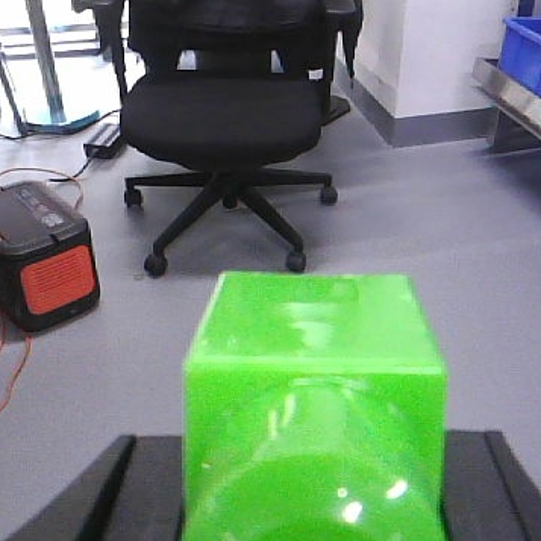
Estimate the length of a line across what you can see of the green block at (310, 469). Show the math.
True size: about 3.3 cm
Opposite edges: (184, 469), (443, 469)
Size in the image = 443 - 184 = 259 px
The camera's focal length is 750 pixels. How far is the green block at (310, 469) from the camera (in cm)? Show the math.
Depth = focal length * true size / size in the image = 750 * 3.3 / 259 = 9.6 cm
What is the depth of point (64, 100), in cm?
286.3
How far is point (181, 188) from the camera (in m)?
2.382
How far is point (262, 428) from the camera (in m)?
0.089
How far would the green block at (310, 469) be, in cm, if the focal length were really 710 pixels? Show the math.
Depth = focal length * true size / size in the image = 710 * 3.3 / 259 = 9.0 cm
